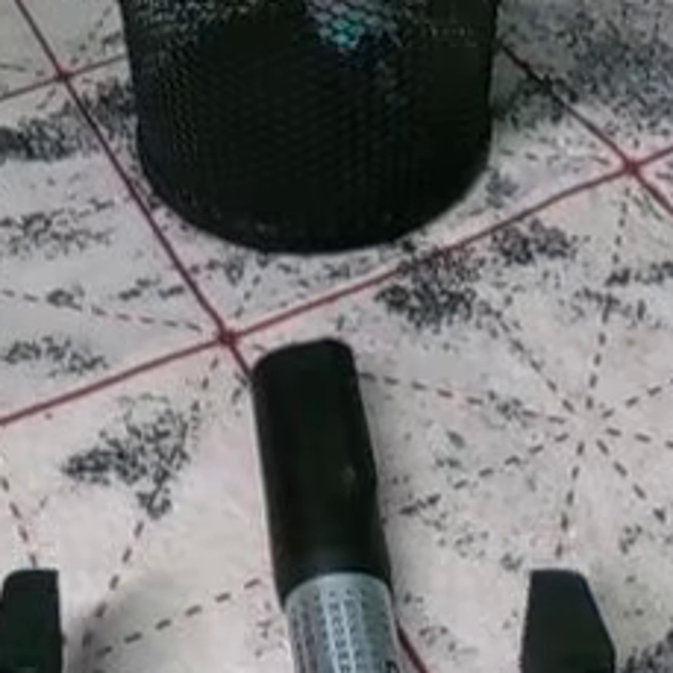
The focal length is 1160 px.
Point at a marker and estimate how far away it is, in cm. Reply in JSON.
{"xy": [310, 415], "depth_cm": 19.7}
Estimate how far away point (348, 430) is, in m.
0.195
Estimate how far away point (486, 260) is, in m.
0.244
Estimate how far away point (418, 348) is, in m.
0.229
